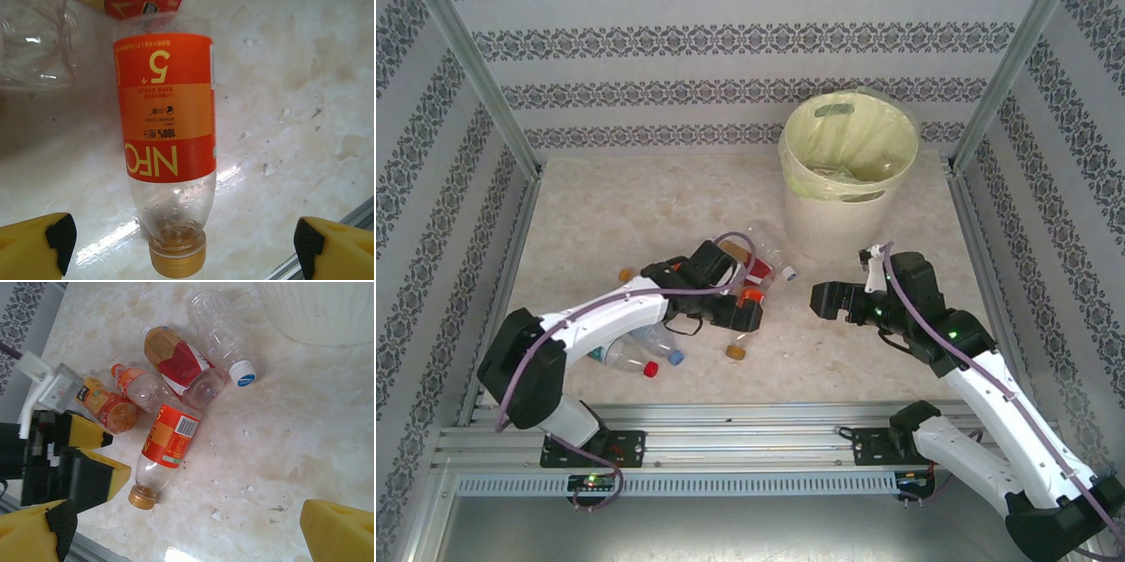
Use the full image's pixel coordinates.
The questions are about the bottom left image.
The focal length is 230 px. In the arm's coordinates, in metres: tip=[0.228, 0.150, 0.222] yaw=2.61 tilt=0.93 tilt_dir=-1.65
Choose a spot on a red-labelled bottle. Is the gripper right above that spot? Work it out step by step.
Red-labelled bottle: at (178, 364)
Where the gripper would land: (279, 508)
Gap right in the image ≈ -0.095 m
Gap up in the image ≈ 0.188 m
Image right, in the arm's axes = (cos(yaw), sin(yaw)) = (cos(2.61), sin(2.61)) = (-0.862, 0.507)
Image up, in the arm's axes = (-sin(yaw), cos(yaw)) = (-0.507, -0.862)
Move = gap right × image right + gap up × image up = -0.095 × (-0.862, 0.507) + 0.188 × (-0.507, -0.862) = (-0.013, -0.210) m
Target = tip + move = (0.228, 0.150) + (-0.013, -0.210) = (0.215, -0.060) m
Length of the move = √((-0.013)² + (-0.210)²) = 0.210 m
Lined up (within 0.02 m)? 0.210 ≥ 0.02, so no
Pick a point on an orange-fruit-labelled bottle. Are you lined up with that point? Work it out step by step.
Orange-fruit-labelled bottle: at (108, 408)
Where the gripper would land: (279, 508)
Gap right in the image ≈ -0.232 m
Gap up in the image ≈ 0.156 m
Image right, in the arm's axes = (cos(yaw), sin(yaw)) = (cos(2.61), sin(2.61)) = (-0.862, 0.507)
Image up, in the arm's axes = (-sin(yaw), cos(yaw)) = (-0.507, -0.862)
Move = gap right × image right + gap up × image up = -0.232 × (-0.862, 0.507) + 0.156 × (-0.507, -0.862) = (0.121, -0.252) m
Target = tip + move = (0.228, 0.150) + (0.121, -0.252) = (0.349, -0.102) m
Length of the move = √(0.121² + (-0.252)²) = 0.280 m
Lined up (within 0.02 m)? 0.280 ≥ 0.02, so no
